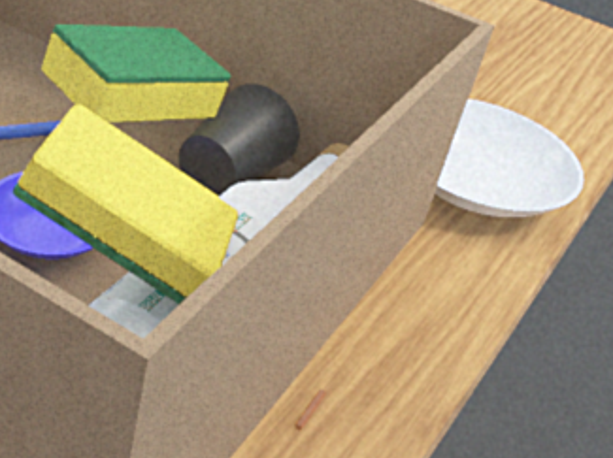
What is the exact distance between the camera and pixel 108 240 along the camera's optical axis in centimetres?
50.7

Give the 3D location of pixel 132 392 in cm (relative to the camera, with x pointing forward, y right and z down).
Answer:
(39.2, -6.7, 6.3)

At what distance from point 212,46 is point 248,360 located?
0.352 meters

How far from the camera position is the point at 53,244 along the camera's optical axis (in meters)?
0.661

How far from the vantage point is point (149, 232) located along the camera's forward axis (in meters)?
0.504

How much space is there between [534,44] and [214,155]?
50.5cm

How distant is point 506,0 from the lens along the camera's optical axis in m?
1.161

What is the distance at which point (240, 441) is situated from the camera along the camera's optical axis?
572mm

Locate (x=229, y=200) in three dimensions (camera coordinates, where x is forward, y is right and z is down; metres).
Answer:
(0.627, -0.048, -0.017)

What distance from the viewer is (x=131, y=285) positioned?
1.794ft

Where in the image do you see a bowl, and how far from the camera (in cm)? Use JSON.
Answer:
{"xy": [508, 164], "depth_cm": 86.9}

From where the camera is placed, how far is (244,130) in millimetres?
715

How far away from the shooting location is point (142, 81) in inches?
25.65
